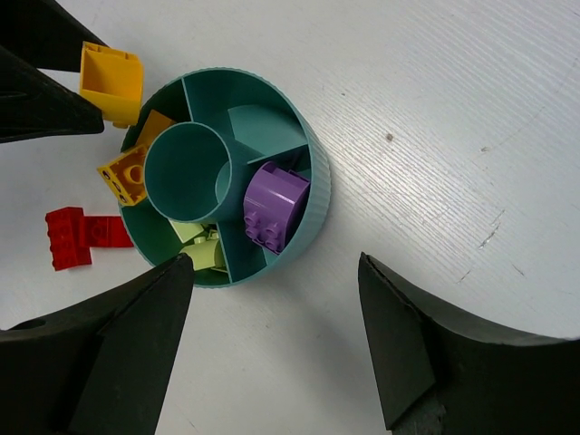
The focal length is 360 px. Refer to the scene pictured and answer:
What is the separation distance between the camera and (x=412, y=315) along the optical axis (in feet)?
0.285

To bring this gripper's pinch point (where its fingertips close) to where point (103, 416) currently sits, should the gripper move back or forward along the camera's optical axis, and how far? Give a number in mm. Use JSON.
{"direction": "back", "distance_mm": 69}

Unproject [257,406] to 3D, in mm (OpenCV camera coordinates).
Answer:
(-30, 169, 326)

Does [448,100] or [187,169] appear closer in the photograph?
[187,169]

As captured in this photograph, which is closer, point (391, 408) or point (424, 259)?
point (391, 408)

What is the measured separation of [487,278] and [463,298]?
0.024 m

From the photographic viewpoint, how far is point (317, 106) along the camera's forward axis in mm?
314

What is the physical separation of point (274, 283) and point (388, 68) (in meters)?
0.211

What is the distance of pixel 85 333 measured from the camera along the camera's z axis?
0.073 meters

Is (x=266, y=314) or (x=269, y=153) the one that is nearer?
(x=269, y=153)

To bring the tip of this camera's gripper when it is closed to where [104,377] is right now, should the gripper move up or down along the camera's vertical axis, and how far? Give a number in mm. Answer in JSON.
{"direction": "down", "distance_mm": 19}

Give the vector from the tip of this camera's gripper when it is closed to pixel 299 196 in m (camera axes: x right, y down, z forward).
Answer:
(0.012, -0.032, 0.062)

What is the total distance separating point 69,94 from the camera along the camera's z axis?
0.185m

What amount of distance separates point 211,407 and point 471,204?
11.70 inches

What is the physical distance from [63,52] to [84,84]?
0.059m

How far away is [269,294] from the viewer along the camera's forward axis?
1.063ft

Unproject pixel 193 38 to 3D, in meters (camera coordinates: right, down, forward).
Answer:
(-0.097, -0.184, 0.351)

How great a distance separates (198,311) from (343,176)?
7.43 inches

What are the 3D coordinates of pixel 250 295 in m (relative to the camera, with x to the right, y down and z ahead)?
(-0.037, 0.068, 0.329)

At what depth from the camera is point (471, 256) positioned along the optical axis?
0.911ft

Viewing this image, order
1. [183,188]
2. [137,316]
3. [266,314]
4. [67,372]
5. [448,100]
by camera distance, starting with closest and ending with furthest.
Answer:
[67,372] < [137,316] < [183,188] < [448,100] < [266,314]

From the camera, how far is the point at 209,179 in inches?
11.71

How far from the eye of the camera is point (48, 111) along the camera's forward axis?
0.611 ft

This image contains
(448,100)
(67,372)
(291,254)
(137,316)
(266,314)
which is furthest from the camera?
(266,314)

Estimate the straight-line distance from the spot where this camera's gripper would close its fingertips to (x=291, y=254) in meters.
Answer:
0.092

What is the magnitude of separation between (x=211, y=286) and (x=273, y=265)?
0.151 ft

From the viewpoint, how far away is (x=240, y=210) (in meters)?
0.232
